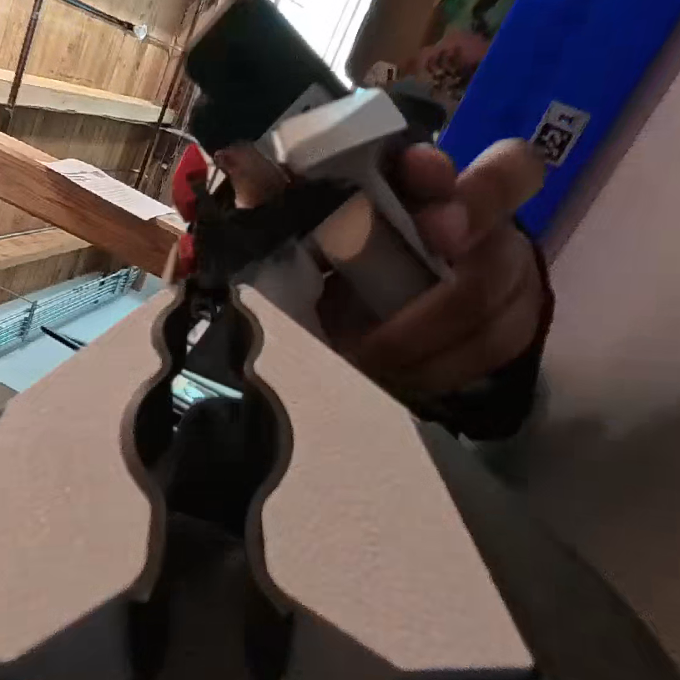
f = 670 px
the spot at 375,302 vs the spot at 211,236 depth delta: 72 millimetres
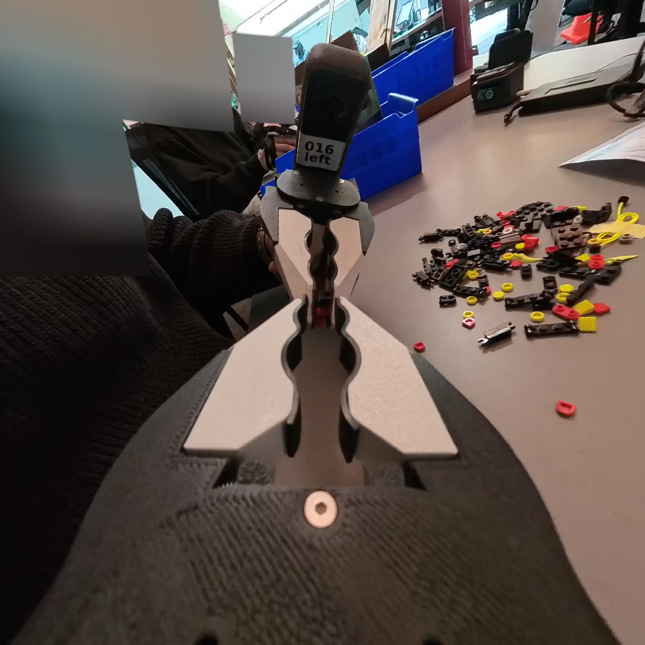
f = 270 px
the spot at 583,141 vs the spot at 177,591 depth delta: 289 millimetres
